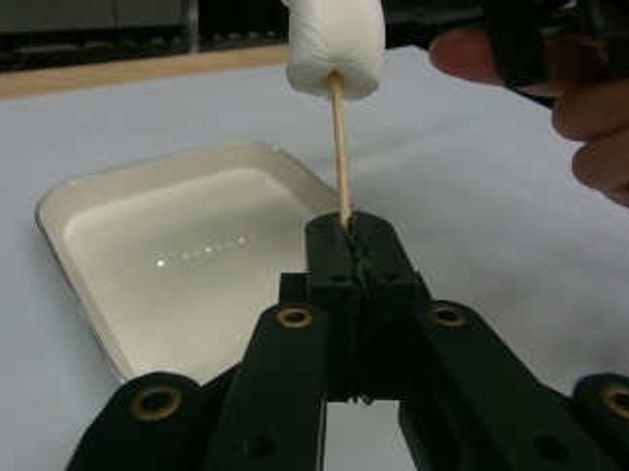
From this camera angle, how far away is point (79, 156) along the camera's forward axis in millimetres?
277

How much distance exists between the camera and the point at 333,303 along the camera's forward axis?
7.8cm

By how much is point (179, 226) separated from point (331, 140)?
6.25 inches

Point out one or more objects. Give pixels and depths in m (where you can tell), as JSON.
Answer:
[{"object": "white marshmallow", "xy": [335, 46], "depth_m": 0.114}, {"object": "thin wooden skewer", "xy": [341, 148]}, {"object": "white tray", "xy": [183, 236], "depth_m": 0.234}]

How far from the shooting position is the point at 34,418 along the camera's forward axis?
6.00 inches

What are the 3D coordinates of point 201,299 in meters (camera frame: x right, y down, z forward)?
(-0.055, 0.031, 0.204)

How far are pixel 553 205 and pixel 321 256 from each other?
0.993 feet

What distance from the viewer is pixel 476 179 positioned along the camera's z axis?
33.9 centimetres

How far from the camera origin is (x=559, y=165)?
38.3 centimetres

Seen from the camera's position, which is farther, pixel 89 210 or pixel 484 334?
pixel 89 210

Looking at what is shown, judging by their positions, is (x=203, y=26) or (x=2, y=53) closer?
(x=2, y=53)

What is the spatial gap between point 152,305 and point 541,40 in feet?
0.63

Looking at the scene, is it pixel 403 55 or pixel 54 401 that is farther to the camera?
pixel 403 55

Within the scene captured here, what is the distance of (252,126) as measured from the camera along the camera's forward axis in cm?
34.4

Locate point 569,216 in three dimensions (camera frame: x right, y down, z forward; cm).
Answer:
(18.9, -1.4, 32.0)

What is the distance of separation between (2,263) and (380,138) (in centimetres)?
28.1

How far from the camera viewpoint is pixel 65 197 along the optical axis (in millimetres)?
224

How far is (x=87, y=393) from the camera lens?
16.3cm
